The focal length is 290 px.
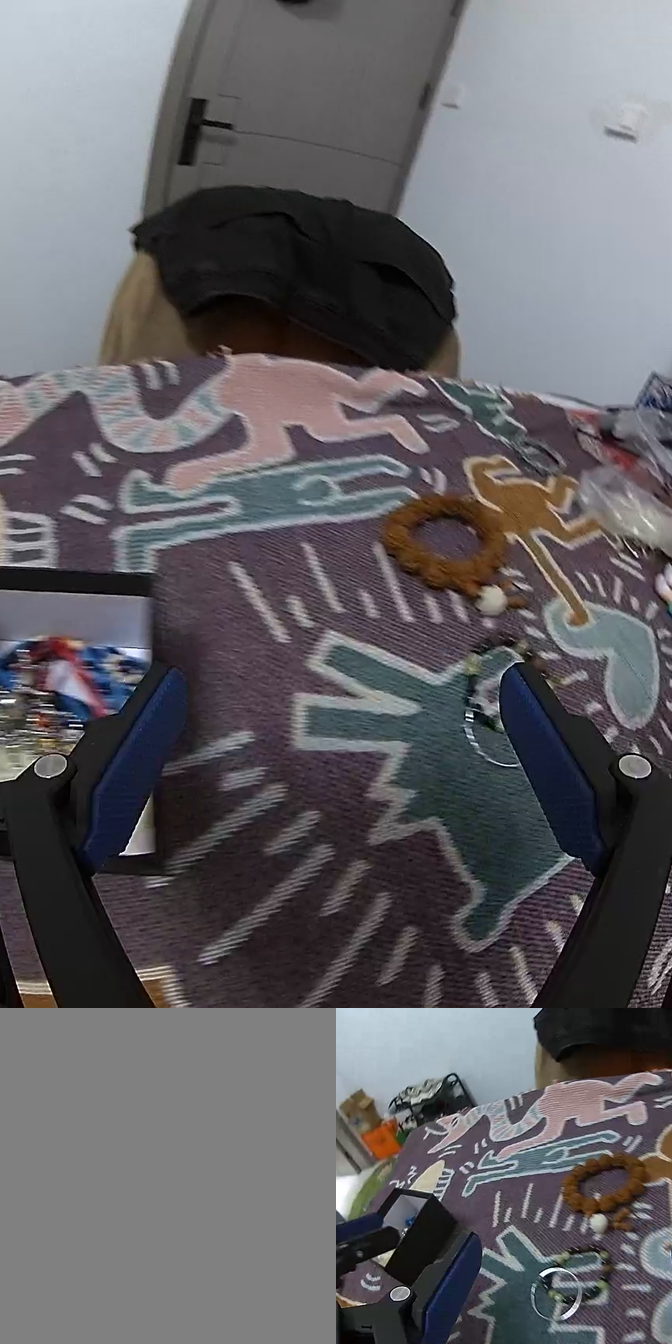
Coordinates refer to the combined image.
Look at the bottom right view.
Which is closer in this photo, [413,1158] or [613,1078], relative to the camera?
[613,1078]

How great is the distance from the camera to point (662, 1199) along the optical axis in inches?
10.38

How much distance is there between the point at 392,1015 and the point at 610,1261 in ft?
7.104

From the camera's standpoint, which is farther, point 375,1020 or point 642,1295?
point 375,1020

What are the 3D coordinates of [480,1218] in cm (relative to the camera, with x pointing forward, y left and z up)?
(37.8, 3.2, -5.5)

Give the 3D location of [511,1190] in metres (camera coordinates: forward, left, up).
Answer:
(0.388, -0.009, -0.019)

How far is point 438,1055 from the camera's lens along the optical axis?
6.274 feet

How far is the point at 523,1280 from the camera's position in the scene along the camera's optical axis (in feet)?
0.921

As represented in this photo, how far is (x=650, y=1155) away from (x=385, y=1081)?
7.862ft

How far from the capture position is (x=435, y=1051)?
1895 mm

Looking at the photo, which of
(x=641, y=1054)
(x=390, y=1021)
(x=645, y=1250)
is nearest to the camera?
(x=645, y=1250)

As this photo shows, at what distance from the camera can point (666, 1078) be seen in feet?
1.226

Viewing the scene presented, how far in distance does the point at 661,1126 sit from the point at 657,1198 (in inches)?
4.79

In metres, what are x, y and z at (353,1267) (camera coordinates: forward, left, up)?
(0.187, 0.116, -0.067)

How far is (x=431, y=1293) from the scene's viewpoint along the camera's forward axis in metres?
0.083

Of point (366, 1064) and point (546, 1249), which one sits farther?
point (366, 1064)

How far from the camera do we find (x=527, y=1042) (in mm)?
1665

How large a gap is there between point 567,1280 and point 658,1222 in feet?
0.346

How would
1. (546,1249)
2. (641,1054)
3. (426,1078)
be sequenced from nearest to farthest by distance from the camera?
(546,1249) < (641,1054) < (426,1078)

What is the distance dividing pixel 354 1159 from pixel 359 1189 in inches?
17.19

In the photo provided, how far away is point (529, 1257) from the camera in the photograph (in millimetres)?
297

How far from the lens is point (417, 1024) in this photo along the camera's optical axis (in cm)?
176.8

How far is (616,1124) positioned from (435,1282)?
0.361 m
